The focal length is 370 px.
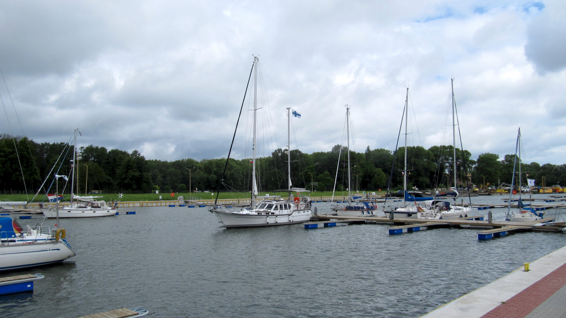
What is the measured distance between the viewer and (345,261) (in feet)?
74.0

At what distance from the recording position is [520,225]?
107 ft

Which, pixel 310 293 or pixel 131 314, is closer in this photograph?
pixel 131 314

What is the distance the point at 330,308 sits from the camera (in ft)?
46.1

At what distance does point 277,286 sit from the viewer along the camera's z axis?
56.5ft

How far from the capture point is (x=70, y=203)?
178 ft

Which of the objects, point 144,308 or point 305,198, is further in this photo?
point 305,198

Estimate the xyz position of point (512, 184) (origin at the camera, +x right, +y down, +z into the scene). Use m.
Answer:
(22.98, 2.54, 37.31)

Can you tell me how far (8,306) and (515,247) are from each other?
29.0 metres

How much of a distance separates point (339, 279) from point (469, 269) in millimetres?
7321

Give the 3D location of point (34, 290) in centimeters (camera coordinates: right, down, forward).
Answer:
(-1102, 584, 1650)

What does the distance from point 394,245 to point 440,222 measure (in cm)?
1207

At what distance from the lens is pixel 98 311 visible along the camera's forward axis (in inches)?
553

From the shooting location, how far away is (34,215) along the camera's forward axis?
183 feet

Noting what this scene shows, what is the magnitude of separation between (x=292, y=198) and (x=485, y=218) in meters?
25.4

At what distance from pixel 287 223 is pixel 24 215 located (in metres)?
40.9

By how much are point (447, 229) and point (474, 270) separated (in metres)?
18.2

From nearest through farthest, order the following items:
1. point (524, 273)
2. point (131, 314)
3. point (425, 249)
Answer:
point (131, 314) < point (524, 273) < point (425, 249)

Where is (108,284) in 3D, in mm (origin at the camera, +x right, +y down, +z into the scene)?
(-8346, 6032, 17828)

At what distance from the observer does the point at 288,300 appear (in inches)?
598

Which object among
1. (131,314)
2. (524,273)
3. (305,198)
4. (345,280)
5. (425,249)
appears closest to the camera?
(131,314)

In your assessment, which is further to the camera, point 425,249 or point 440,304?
point 425,249

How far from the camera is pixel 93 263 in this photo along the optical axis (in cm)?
2244
